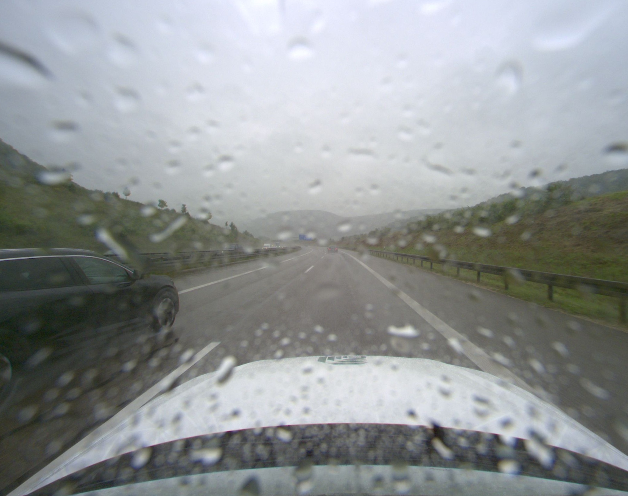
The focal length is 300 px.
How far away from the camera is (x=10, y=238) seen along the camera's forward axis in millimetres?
34309

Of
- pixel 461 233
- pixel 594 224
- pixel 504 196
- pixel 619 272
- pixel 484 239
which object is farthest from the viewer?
pixel 461 233

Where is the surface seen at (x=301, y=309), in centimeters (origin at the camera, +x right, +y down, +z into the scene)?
(-25, 144, 705)

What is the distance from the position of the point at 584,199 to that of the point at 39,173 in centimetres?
8250

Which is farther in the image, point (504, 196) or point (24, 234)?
point (24, 234)

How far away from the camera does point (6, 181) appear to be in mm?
52915

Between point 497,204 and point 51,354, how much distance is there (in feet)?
94.1

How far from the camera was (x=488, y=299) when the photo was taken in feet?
24.6

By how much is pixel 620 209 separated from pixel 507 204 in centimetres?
1180

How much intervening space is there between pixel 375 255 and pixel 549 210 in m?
22.0

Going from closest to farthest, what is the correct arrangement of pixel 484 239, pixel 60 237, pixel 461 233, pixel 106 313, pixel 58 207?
pixel 106 313 < pixel 484 239 < pixel 461 233 < pixel 60 237 < pixel 58 207

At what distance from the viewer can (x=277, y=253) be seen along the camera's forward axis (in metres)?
51.9

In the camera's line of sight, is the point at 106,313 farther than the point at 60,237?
No

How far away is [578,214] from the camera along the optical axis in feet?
48.8

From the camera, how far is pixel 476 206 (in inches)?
1172

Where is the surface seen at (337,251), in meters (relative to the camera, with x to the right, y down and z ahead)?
(4.26, 0.59, 49.52)

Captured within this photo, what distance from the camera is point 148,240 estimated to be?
195 ft

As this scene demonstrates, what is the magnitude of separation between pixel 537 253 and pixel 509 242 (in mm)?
4150

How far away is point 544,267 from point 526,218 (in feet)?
31.9

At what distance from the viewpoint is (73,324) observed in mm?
3711

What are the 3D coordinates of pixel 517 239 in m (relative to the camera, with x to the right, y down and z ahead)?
(12.63, -0.50, 17.21)

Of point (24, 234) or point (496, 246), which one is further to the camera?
point (24, 234)

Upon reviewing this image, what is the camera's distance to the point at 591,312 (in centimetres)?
576
